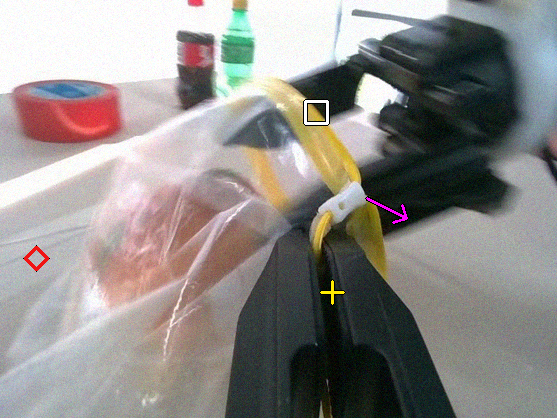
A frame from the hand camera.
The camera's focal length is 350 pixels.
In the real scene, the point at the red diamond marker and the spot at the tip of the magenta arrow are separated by 23.2cm, point to point.
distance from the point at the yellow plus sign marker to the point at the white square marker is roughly 6.9cm
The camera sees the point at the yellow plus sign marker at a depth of 6.9cm.
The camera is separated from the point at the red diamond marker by 22.5cm.
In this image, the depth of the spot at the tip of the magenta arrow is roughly 12.0cm.
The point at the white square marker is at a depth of 11.7cm.
